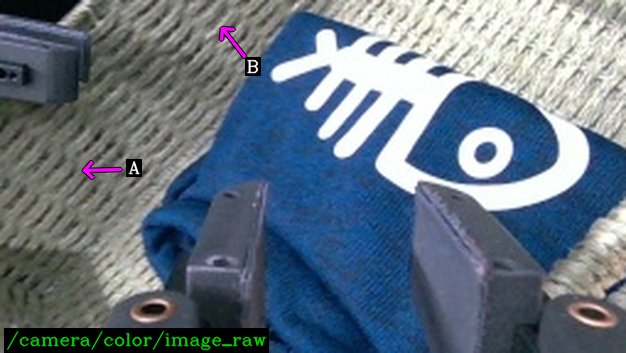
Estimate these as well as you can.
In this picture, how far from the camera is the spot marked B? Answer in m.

0.314 m.

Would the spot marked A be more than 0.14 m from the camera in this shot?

Yes.

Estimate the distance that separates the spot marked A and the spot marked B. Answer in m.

0.119 m.

